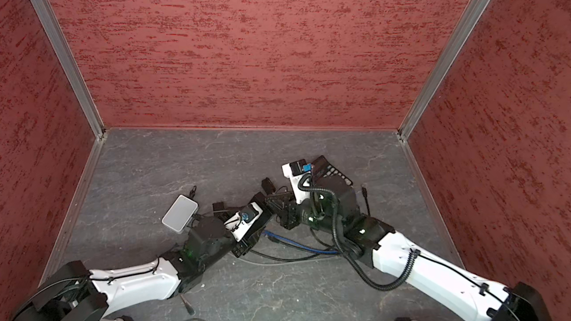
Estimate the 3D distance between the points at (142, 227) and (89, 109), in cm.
50.8
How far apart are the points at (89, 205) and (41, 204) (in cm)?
14.0
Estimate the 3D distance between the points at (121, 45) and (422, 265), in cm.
97.4
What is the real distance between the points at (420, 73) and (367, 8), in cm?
34.0
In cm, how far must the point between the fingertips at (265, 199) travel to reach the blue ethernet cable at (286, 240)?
22.7
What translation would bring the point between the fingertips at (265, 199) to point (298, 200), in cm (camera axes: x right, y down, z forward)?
6.4, -1.1, -9.4
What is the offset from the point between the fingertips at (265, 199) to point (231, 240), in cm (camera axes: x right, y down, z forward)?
-8.2, 8.5, -6.0
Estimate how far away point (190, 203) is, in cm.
99.3
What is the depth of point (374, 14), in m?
0.920
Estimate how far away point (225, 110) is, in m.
1.195
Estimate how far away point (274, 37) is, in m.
0.970
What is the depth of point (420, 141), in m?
1.191
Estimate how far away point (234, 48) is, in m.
1.000
